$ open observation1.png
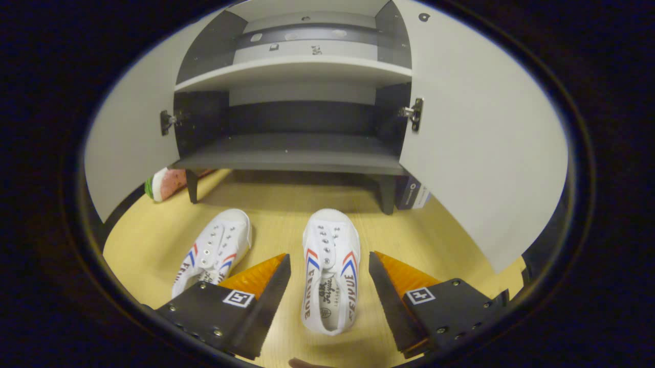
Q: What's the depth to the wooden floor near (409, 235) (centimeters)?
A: 27.6 cm
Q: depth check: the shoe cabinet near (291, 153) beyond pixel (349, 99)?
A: no
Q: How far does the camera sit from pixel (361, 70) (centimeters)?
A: 21.5 cm
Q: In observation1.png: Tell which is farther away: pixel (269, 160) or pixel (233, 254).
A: pixel (269, 160)
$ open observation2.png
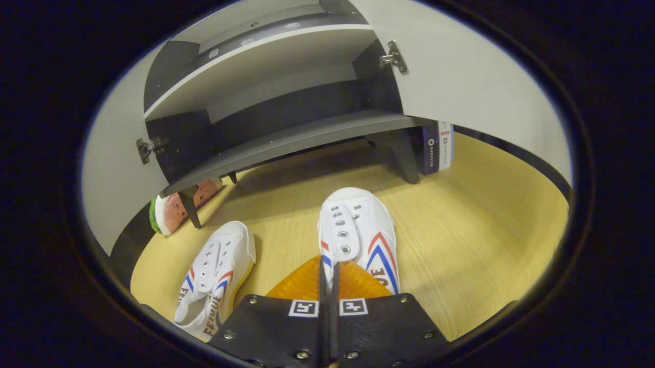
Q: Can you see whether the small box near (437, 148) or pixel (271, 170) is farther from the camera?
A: pixel (271, 170)
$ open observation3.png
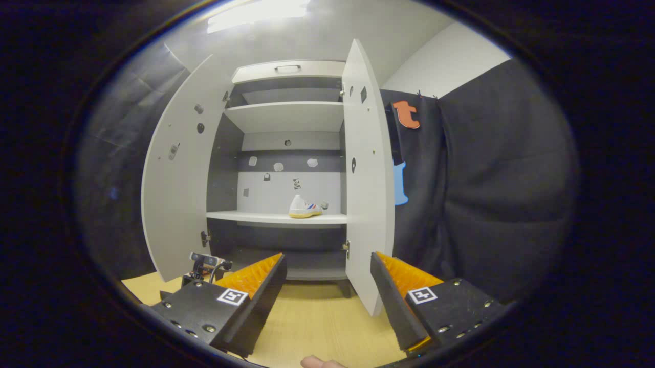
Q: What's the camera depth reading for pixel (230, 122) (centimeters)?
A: 57.4 cm
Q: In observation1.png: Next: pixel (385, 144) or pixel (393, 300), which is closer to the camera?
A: pixel (393, 300)
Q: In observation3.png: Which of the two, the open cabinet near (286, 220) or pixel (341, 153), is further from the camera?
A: pixel (341, 153)
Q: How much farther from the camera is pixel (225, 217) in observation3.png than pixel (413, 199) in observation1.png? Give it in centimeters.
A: 10.2 cm
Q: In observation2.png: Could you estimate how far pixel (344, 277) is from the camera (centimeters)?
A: 9.9 cm
